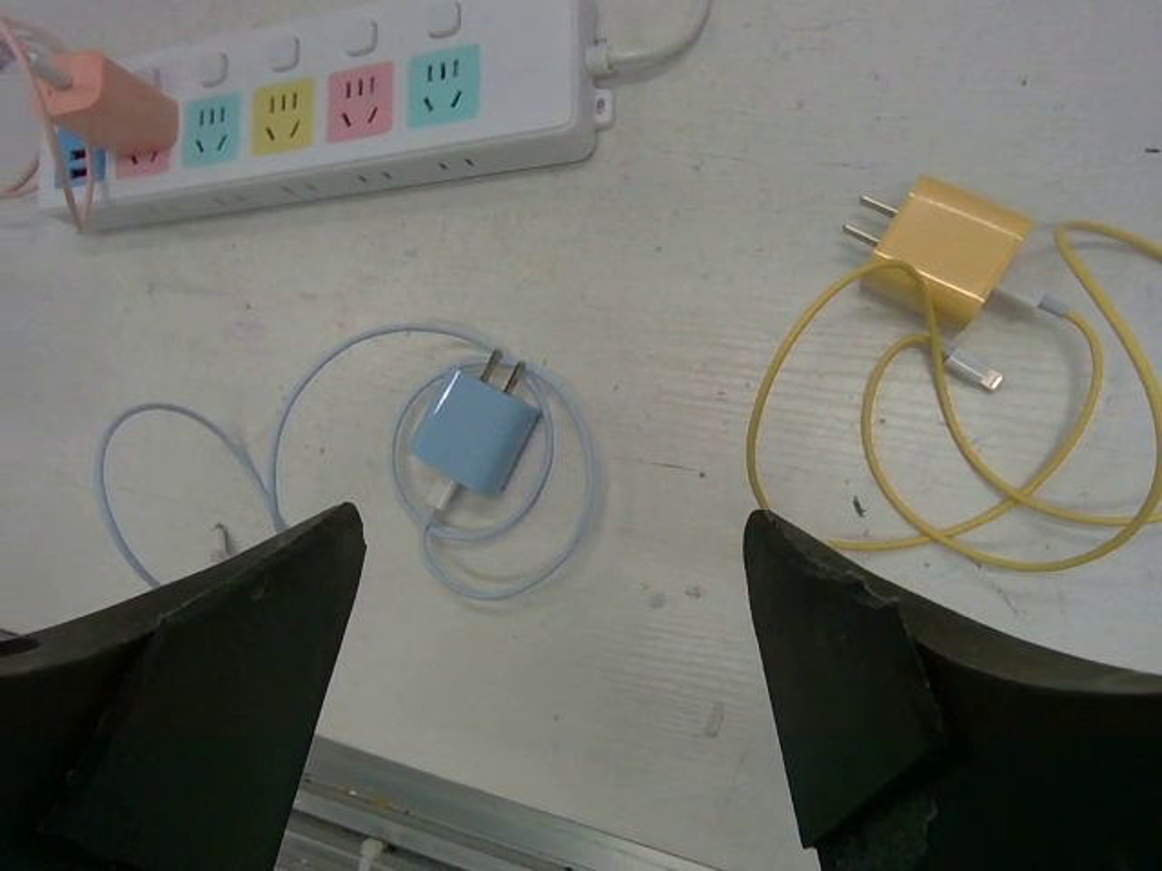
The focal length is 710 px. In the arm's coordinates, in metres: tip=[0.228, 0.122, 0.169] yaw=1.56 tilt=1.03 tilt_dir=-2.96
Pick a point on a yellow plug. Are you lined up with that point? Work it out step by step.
Yellow plug: at (957, 236)
Spot straight below the gripper: (678, 526)
Offset right in the picture ≈ 0.105 m
Offset up in the picture ≈ 0.101 m
Picture right, in the arm's axes = (cos(yaw), sin(yaw)) = (cos(1.56), sin(1.56)) = (0.011, 1.000)
Picture up, in the arm's axes = (-sin(yaw), cos(yaw)) = (-1.000, 0.011)
Move = offset right × picture right + offset up × picture up = 0.105 × (0.011, 1.000) + 0.101 × (-1.000, 0.011) = (-0.100, 0.106) m
Target = tip + move = (0.228, 0.122) + (-0.100, 0.106) = (0.128, 0.228) m
Distance to move = √((-0.100)² + 0.106²) = 0.146 m
Lined up (within 0.02 m)? 0.146 ≥ 0.02, so no
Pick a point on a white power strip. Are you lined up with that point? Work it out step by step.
White power strip: at (402, 91)
Spot straight below the gripper: (678, 526)
Offset right in the picture ≈ -0.114 m
Offset up in the picture ≈ 0.191 m
Picture right, in the arm's axes = (cos(yaw), sin(yaw)) = (cos(1.56), sin(1.56)) = (0.011, 1.000)
Picture up, in the arm's axes = (-sin(yaw), cos(yaw)) = (-1.000, 0.011)
Move = offset right × picture right + offset up × picture up = -0.114 × (0.011, 1.000) + 0.191 × (-1.000, 0.011) = (-0.192, -0.112) m
Target = tip + move = (0.228, 0.122) + (-0.192, -0.112) = (0.036, 0.010) m
Distance to move = √((-0.192)² + (-0.112)²) = 0.222 m
Lined up (within 0.02 m)? 0.222 ≥ 0.02, so no
